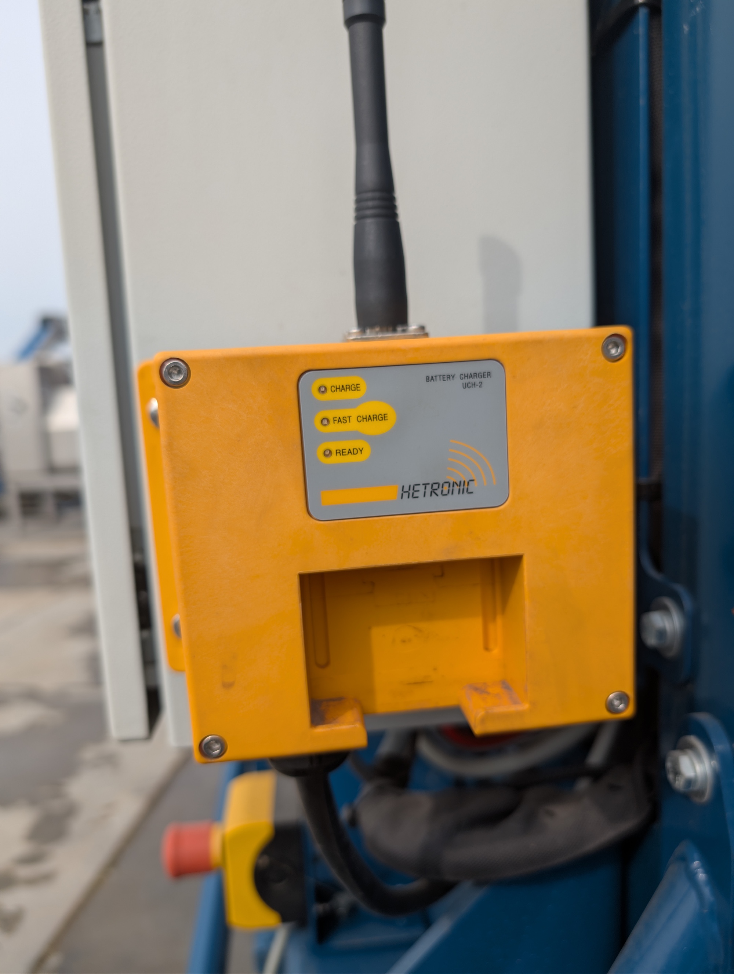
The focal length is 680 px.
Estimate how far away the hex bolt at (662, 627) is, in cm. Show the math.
Edge pixels: (666, 596), (667, 658)
Real size: about 3.1 cm
Size in the image = sqrt((667 - 666)^2 + (658 - 596)^2) = 62 px
Distance from the camera = focal length * real size / size in the image = 680 * 3.1 / 62 = 34.0 cm
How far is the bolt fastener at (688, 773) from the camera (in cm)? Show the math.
Edge pixels: (694, 735), (694, 801)
Real size: about 3.2 cm
Size in the image = 801 - 735 = 66 px
Distance from the camera = focal length * real size / size in the image = 680 * 3.2 / 66 = 33.0 cm
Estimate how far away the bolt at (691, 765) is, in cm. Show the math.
Edge pixels: (694, 735), (694, 802)
Real size: about 3.2 cm
Size in the image = 802 - 735 = 67 px
Distance from the camera = focal length * real size / size in the image = 680 * 3.2 / 67 = 32.5 cm
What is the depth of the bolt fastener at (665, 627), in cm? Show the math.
Edge pixels: (666, 596), (666, 658)
Real size: about 3.1 cm
Size in the image = 658 - 596 = 62 px
Distance from the camera = focal length * real size / size in the image = 680 * 3.1 / 62 = 34.0 cm
